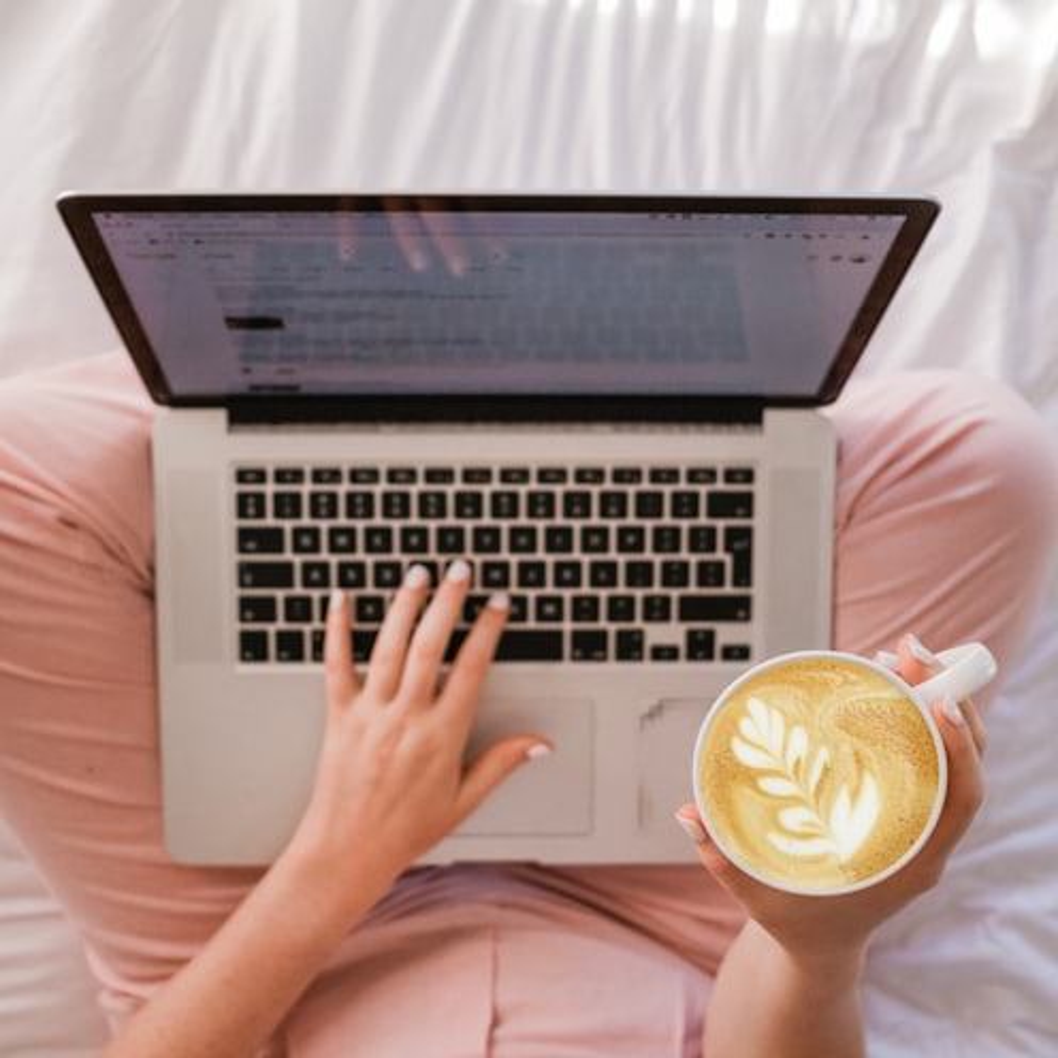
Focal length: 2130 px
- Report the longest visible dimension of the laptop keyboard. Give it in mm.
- approx. 259 mm
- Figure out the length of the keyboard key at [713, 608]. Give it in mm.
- approx. 37 mm
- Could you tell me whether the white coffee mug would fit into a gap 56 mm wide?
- no
